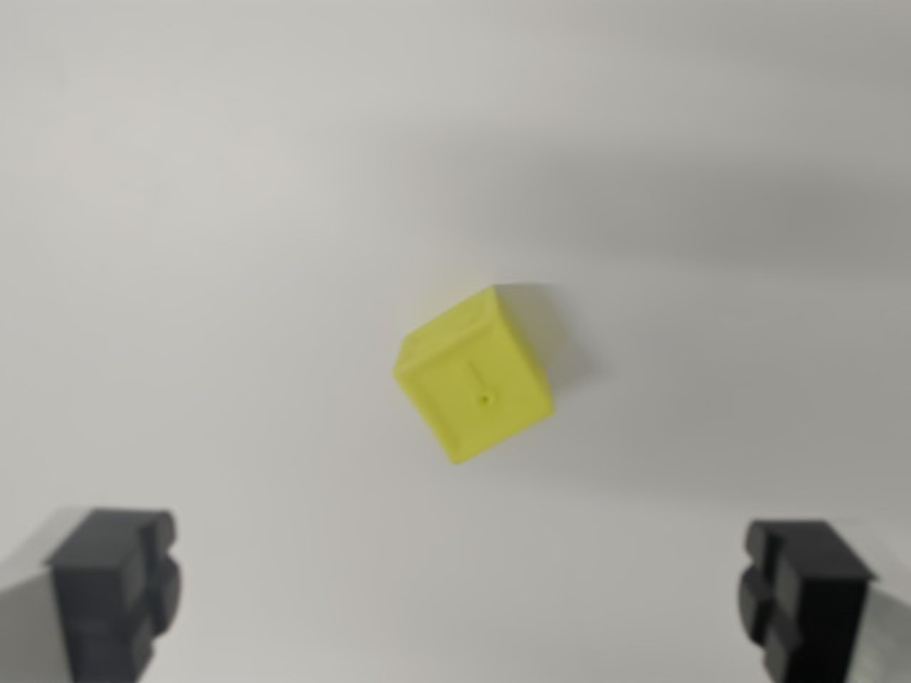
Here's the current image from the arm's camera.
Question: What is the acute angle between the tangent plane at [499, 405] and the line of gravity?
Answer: 84 degrees

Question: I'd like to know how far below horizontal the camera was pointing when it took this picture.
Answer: 74 degrees

